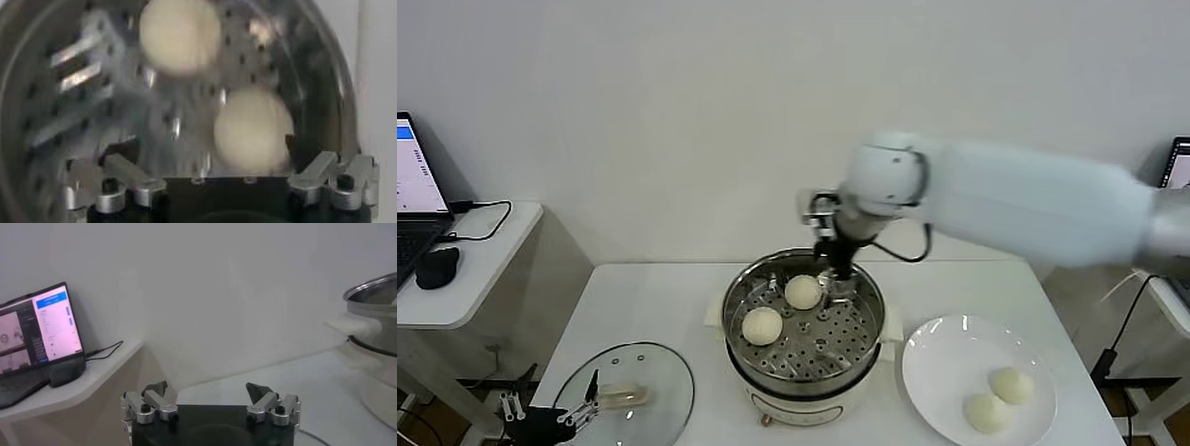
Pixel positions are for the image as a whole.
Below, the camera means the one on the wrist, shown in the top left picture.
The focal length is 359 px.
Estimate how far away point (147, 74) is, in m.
0.330
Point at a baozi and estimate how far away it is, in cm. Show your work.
Position in the image: (252, 127)
Edge pixels: (214, 129), (293, 129)
Size in the image = 293 - 214 = 79 px
True size ≈ 7.0 cm
Depth = focal length * true size / size in the image = 359 * 7.0 / 79 = 31.8 cm
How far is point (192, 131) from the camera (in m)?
0.333
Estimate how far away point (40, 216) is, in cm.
28.7
